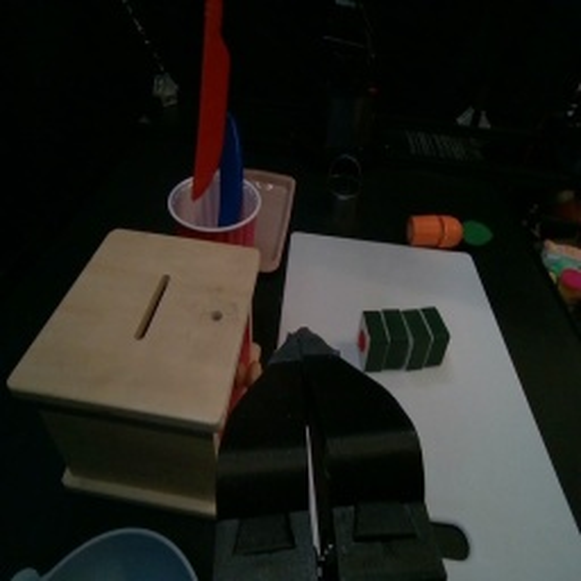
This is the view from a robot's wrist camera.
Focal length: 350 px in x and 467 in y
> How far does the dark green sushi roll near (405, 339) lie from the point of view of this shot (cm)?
36.8 cm
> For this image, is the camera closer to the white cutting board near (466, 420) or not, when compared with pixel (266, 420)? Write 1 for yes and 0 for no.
0
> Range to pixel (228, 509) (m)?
0.070 m
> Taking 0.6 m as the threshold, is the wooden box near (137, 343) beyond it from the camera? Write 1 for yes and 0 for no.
0
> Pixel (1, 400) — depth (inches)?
14.2 in
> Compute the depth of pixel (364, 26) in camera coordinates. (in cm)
65.7 cm
